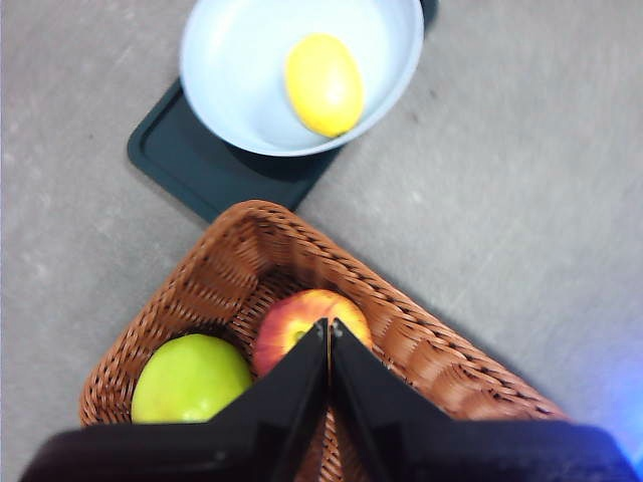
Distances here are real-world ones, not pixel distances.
Going straight from pixel 568,217 to pixel 597,78 covers 11.3 cm.
Looking through the camera, pixel 568,217 is about 33.4 cm away.
The estimated depth of pixel 250,282 from the camera is 36.1 cm.
The camera is separated from pixel 597,78 by 35.1 cm.
Of pixel 73,172 and pixel 206,297, the more distant from the viewpoint is pixel 73,172.
